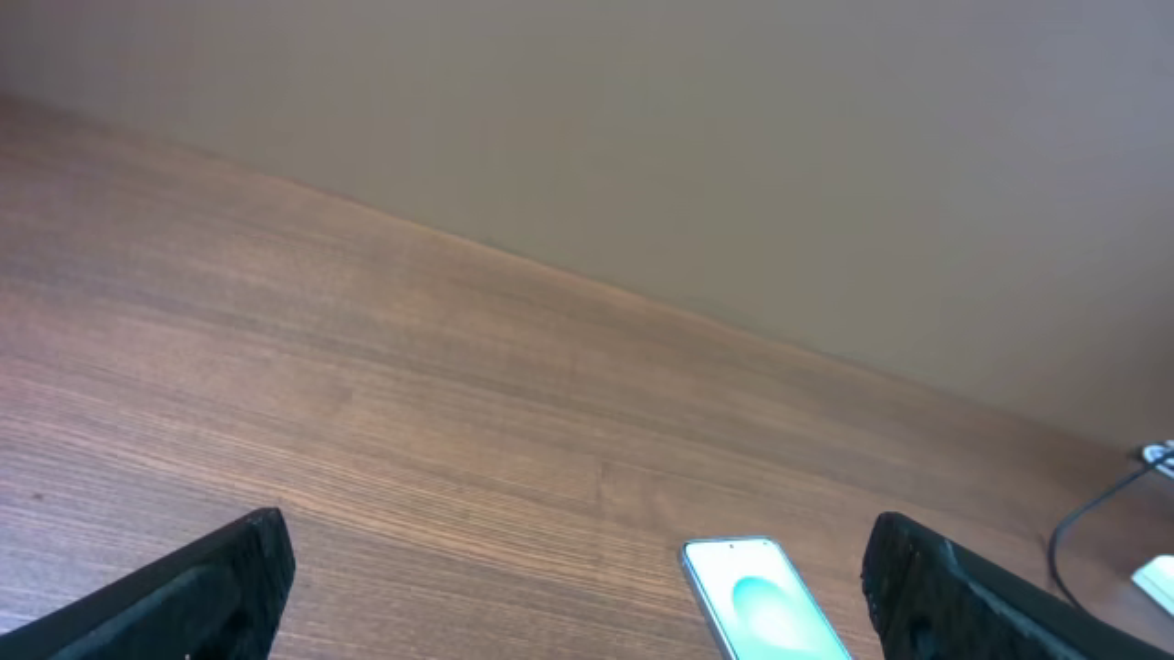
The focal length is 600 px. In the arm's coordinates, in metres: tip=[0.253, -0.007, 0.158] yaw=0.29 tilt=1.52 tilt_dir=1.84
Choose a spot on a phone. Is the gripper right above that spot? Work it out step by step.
Phone: at (767, 622)
Where the gripper would land: below the picture
Gap right in the picture ≈ 0.162 m
Gap up in the picture ≈ 0.132 m
Picture right, in the arm's axes = (cos(yaw), sin(yaw)) = (cos(0.29), sin(0.29)) = (0.958, 0.286)
Picture up, in the arm's axes = (-sin(yaw), cos(yaw)) = (-0.286, 0.958)
Move = gap right · picture right + gap up · picture up = 0.162 · (0.958, 0.286) + 0.132 · (-0.286, 0.958) = (0.117, 0.173) m
Goal = tip + move = (0.253, -0.007) + (0.117, 0.173) = (0.370, 0.166) m
Length of the move = √(0.117² + 0.173²) = 0.209 m
Lined up (within 0.02 m)? 0.209 ≥ 0.02, so no
